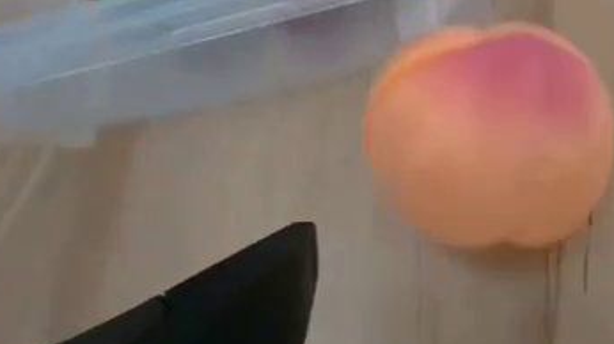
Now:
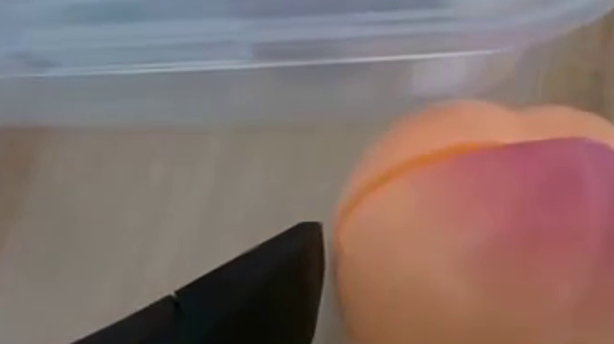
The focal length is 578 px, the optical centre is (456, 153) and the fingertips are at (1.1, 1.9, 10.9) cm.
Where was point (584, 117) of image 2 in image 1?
[528, 25]
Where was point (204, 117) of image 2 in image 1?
[251, 89]
